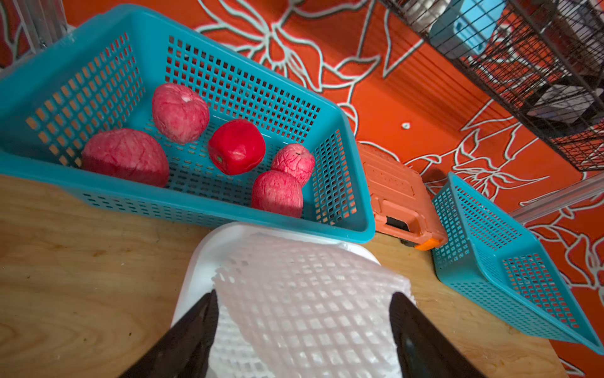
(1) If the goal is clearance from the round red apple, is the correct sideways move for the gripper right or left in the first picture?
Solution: Right.
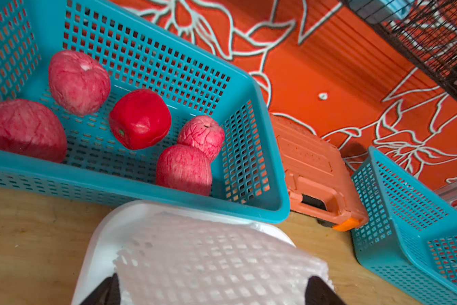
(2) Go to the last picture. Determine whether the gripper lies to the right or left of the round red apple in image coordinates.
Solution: Right.
